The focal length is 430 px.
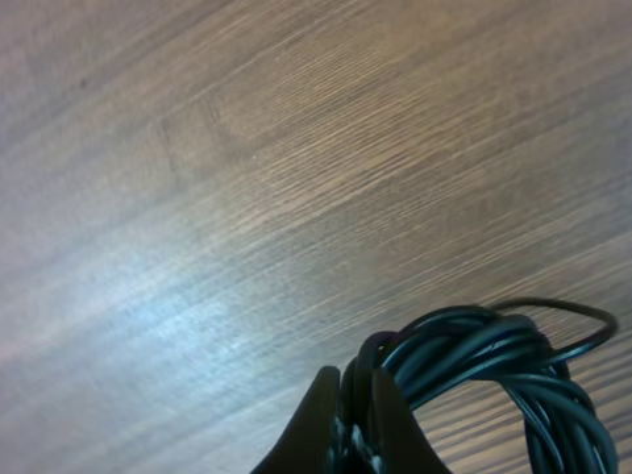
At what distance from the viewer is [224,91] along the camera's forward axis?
0.271 m

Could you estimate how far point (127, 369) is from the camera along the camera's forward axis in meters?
0.263

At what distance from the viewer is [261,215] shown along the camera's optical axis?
0.253 m

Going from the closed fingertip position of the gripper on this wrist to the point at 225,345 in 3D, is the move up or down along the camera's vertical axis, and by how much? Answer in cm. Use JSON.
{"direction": "down", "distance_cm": 2.8}

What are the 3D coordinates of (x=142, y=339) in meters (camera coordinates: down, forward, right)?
(0.060, 0.262, -0.101)

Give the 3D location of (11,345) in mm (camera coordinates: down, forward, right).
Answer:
(69, 287, -191)

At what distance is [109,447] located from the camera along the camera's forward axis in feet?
0.849

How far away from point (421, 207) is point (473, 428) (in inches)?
4.57

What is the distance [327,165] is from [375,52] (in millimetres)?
73

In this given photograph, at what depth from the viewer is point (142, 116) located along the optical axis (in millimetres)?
285

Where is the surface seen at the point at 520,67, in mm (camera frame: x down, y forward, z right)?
(-93, 223, 112)

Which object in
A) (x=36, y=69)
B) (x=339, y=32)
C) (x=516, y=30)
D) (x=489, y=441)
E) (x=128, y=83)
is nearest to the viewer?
(x=489, y=441)

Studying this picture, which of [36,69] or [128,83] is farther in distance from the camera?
[36,69]

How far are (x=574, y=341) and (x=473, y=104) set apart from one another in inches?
5.30

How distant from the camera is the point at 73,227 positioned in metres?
0.287

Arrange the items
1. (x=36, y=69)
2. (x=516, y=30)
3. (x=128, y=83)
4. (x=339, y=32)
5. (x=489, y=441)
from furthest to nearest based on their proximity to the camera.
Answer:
(x=36, y=69), (x=128, y=83), (x=339, y=32), (x=516, y=30), (x=489, y=441)

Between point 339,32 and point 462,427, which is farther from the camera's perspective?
point 339,32

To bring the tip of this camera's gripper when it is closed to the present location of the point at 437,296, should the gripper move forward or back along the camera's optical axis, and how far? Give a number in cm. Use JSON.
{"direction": "forward", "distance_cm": 12.4}

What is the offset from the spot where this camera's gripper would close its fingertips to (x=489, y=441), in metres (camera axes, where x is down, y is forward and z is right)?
(0.068, 0.108, 0.077)

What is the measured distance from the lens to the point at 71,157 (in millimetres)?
295

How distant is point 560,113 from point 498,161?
0.041 m

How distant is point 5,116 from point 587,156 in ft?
1.222

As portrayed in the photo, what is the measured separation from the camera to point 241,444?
0.237m

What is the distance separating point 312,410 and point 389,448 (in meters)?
0.016

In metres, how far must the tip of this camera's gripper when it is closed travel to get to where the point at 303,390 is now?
0.147

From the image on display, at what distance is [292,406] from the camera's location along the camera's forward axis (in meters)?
0.232
